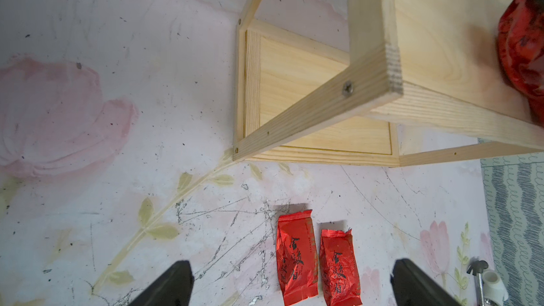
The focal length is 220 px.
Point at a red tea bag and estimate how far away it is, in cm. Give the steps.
Position in the image: (297, 261)
Endpoints: (276, 260), (316, 256)
Span in the image = sqrt((316 - 276)**2 + (260 - 256)**2) = 40 px
Real span ~ 5.3 cm
Distance from the camera = focal length * real span / span in the image = 220 * 5.3 / 40 = 29.1 cm
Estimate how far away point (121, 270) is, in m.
0.212
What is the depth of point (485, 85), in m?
0.175
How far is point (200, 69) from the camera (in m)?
0.276
